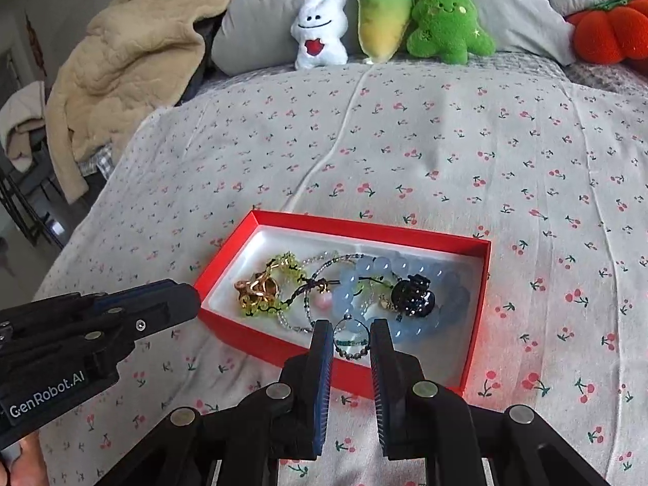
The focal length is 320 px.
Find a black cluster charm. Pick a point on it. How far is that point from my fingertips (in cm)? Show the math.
Where the fingertips would meet: pixel (356, 337), depth ≈ 12.9 cm
Black cluster charm: pixel (412, 297), depth ≈ 16.8 cm
Forward = object depth − fingertip depth = 16.8 − 12.9 = 3.9 cm
Right of the fingertips ≈ 3.0 cm
Down from the fingertips ≈ -1.1 cm
Straight-line distance = √(forward² + right² + down²) = √(3.9² + 3.0² + (-1.1)²) = 5.0 cm
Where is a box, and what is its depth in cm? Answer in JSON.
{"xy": [263, 235], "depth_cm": 24.4}
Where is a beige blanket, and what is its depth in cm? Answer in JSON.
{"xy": [141, 52], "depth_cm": 64.3}
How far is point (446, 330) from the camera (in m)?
0.16
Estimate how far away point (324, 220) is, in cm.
21.8
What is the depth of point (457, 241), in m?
0.18
